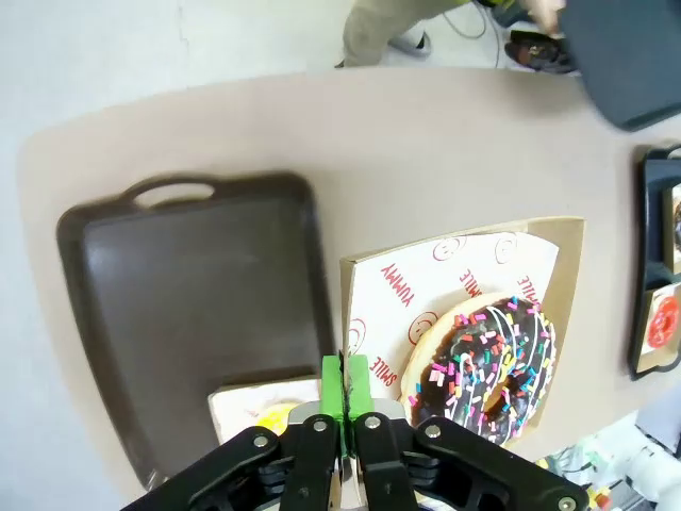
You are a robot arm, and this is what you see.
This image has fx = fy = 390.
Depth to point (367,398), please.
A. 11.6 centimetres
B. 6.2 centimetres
A
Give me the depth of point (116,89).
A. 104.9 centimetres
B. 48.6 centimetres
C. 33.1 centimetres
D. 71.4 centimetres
A
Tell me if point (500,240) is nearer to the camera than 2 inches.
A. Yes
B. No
B
